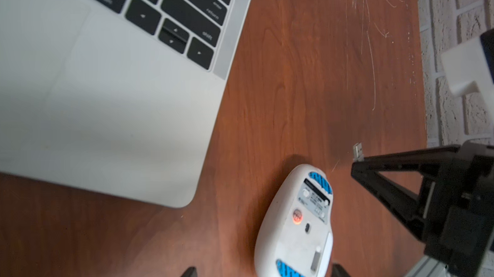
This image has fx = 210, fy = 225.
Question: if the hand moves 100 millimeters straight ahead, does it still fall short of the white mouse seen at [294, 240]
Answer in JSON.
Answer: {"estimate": false}

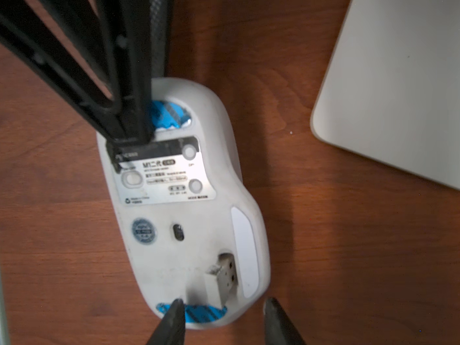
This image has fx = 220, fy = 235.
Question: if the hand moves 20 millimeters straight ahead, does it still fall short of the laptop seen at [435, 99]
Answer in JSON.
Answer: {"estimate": true}

